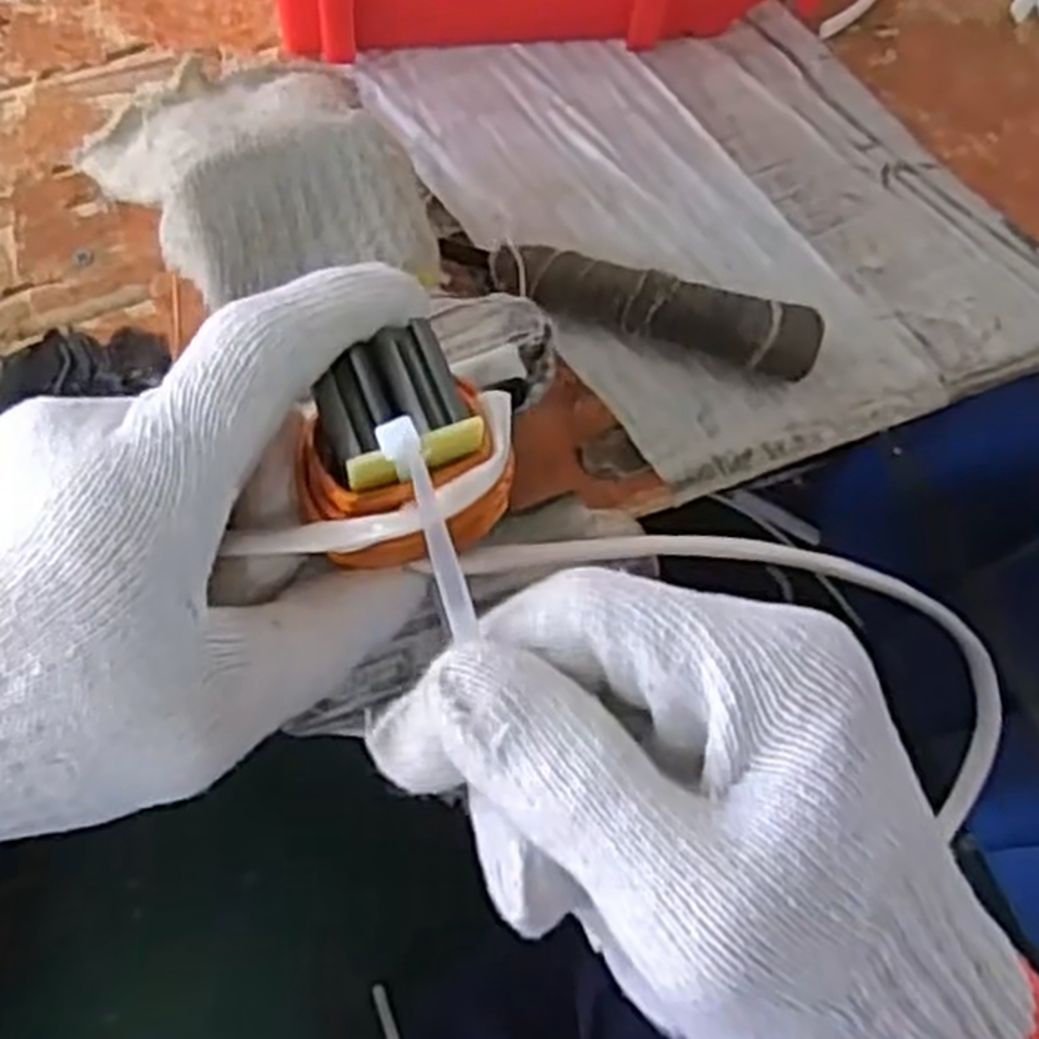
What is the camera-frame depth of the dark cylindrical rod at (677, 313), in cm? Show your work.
Edges: (490, 271), (820, 349)
Physical size across the view ≈ 13.6 cm
Size in the image = √((820 − 490)² + (349 − 271)²) = 339 px
Focal length ≈ 1130 px
Depth = focal length × physical size / size in the image = 1130 × 13.6 / 339 = 45.3 cm
